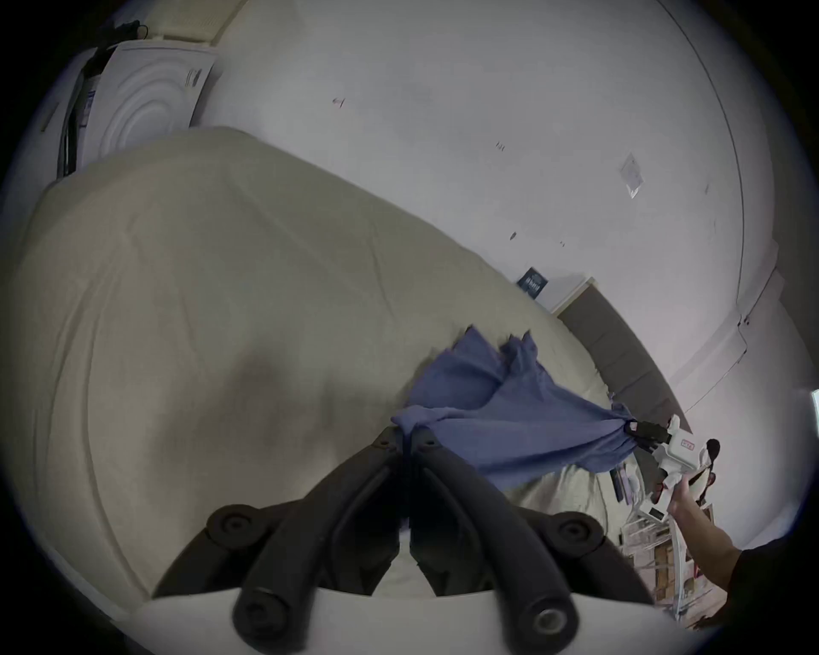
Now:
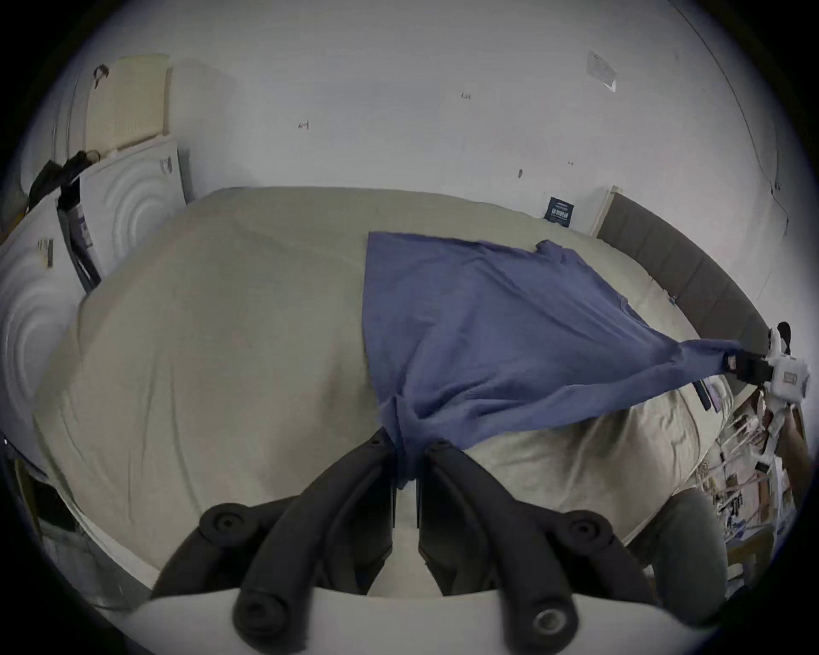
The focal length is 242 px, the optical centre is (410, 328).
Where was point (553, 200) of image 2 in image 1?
[531, 270]
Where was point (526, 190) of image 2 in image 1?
[511, 254]
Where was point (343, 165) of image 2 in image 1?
[354, 158]
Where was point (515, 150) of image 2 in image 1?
[519, 214]
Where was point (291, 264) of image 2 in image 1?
[267, 249]
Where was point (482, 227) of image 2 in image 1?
[463, 277]
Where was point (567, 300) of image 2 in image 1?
[527, 383]
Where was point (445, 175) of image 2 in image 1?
[444, 211]
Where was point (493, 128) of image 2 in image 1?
[508, 186]
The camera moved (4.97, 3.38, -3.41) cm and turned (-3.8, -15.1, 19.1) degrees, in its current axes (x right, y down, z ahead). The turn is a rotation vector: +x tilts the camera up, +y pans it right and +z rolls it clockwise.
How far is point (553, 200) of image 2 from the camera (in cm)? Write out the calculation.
Match in image 1: (531, 270)
Lens distortion: too large to triangulate
Depth by eye ≈ 100.5 cm
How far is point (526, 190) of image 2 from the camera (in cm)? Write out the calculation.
Match in image 1: (511, 254)
Lens distortion: too large to triangulate
Depth by eye ≈ 97.2 cm
